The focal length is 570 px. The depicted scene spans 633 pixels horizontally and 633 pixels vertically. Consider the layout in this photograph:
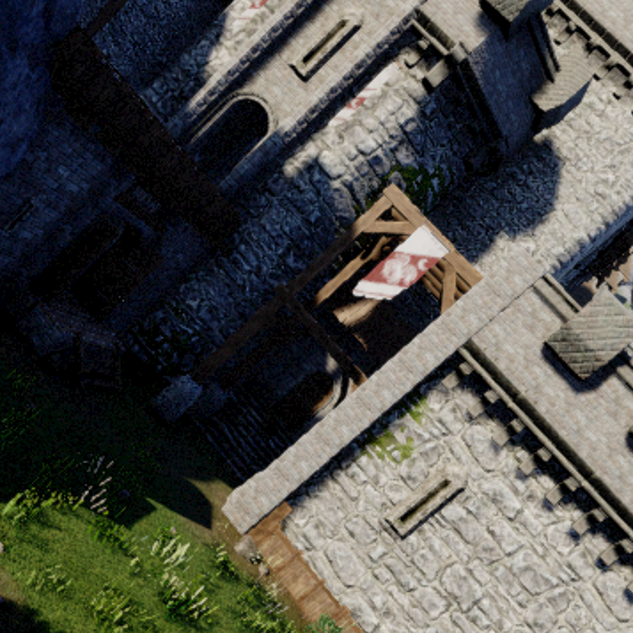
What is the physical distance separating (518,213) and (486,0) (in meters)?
6.94

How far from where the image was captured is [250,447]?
20.2 metres

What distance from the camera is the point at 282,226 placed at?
19585mm

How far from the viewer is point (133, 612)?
28.8 feet

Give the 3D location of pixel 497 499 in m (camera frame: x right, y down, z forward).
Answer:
(4.86, 4.96, 14.62)

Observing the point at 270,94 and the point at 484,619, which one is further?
the point at 270,94

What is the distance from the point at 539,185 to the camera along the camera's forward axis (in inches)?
877

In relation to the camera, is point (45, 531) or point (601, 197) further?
point (601, 197)

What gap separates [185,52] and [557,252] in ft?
49.4

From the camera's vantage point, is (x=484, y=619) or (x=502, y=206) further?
(x=502, y=206)

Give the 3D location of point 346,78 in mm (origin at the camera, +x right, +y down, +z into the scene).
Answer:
(950, -7245, 19513)

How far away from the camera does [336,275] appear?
2092 cm

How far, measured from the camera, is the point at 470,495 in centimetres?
1476

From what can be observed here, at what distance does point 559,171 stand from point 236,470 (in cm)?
1610

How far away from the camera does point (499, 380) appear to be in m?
14.9

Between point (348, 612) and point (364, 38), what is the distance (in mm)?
17840

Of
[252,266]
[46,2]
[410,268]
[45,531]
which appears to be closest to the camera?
[45,531]

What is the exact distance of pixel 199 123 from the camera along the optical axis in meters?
20.6

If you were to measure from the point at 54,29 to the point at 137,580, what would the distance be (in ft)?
31.3

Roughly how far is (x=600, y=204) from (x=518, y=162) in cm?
335

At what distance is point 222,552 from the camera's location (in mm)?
12675

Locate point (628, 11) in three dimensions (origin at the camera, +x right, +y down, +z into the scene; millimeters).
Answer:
(11191, -10591, 22625)

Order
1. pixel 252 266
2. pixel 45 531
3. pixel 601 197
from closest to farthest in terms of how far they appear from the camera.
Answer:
pixel 45 531 → pixel 252 266 → pixel 601 197
